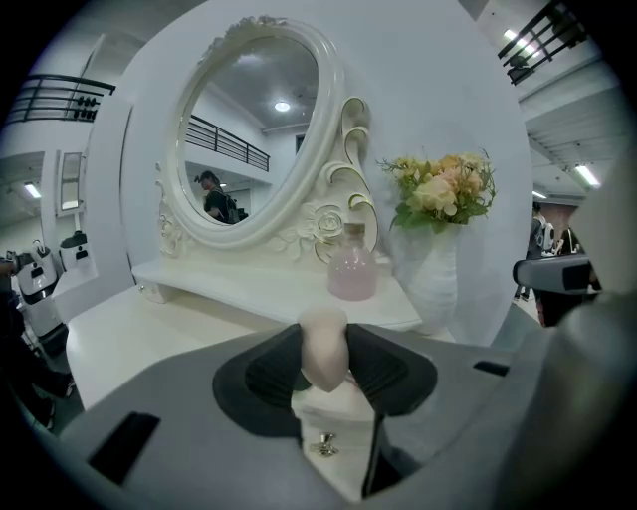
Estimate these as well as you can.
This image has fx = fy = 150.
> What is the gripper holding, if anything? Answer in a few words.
A beige egg-shaped makeup sponge
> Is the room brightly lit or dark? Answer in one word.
Bright
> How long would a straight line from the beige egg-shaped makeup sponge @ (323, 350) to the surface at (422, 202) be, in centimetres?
22.9 cm.
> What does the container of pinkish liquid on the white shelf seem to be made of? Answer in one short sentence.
It seems to be made of clear glass or plastic.
